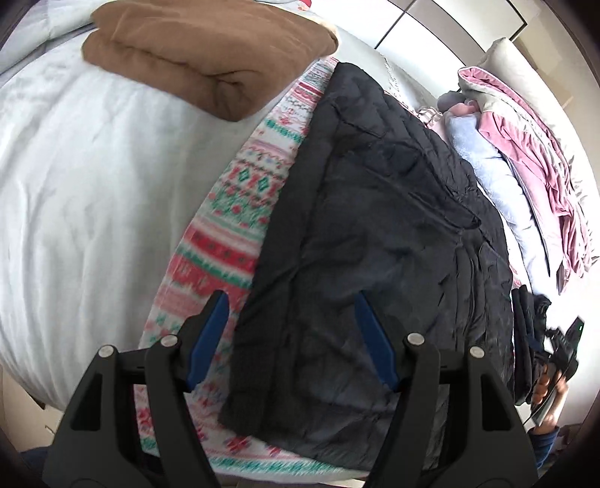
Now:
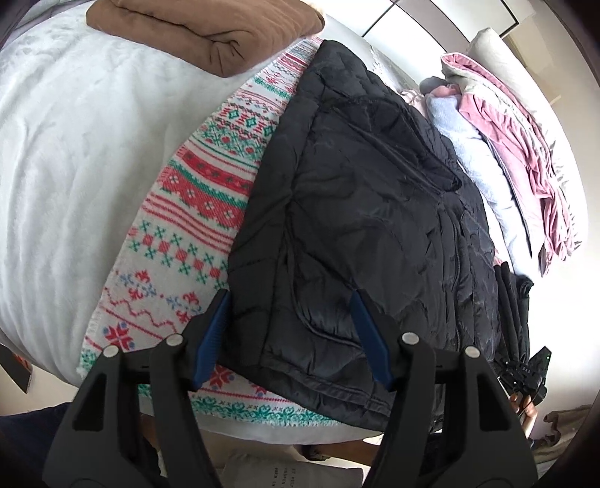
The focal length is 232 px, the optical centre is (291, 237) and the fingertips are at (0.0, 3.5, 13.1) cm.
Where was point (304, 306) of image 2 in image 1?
[303, 383]
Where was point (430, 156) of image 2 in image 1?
[449, 199]
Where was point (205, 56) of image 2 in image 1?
[210, 98]
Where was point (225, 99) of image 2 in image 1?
[234, 154]
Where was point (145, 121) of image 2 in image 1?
[149, 189]
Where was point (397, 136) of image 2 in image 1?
[415, 180]
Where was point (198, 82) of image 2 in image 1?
[204, 132]
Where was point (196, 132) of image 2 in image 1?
[204, 203]
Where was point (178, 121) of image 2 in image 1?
[184, 188]
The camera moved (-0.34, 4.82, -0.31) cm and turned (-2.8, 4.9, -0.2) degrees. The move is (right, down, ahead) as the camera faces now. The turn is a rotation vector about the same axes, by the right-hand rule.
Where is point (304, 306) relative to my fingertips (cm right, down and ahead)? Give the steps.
Same point in image 1: (303, 383)
Lens distortion: too large to triangulate
Depth: about 11.6 cm
Right of the camera: about 0.6 cm
Down from the camera: about 3.6 cm
From the fingertips = (right, down, depth) - fingertips = (0.6, 3.6, 11.6) - (0.0, 3.5, 13.1) = (0.6, 0.1, -1.5) cm
Would the fingertips close on that exact spot? yes
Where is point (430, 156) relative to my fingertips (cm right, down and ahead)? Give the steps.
Same point in image 1: (449, 199)
Lens distortion: too large to triangulate
Depth: about 23.1 cm
Right of the camera: about 16.8 cm
Down from the camera: about -9.8 cm
From the fingertips = (right, down, depth) - fingertips = (16.8, -9.8, 23.1) - (0.0, 3.5, 13.1) = (16.8, -13.3, 10.0) cm
Would the fingertips close on that exact spot? no
